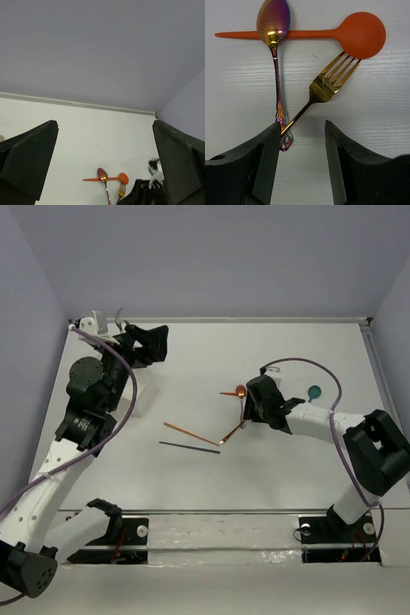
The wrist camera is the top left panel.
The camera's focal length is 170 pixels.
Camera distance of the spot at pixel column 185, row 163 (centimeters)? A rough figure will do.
Maybe 8 cm.
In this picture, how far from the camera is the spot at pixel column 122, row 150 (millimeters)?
Estimated at 679 mm.
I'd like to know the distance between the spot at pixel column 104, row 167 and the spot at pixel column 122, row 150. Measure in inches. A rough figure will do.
I get 5 in.
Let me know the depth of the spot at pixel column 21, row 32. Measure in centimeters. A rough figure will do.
About 49 cm.
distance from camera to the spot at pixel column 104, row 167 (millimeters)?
Around 585 mm.
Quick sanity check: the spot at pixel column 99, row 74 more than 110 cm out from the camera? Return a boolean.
False
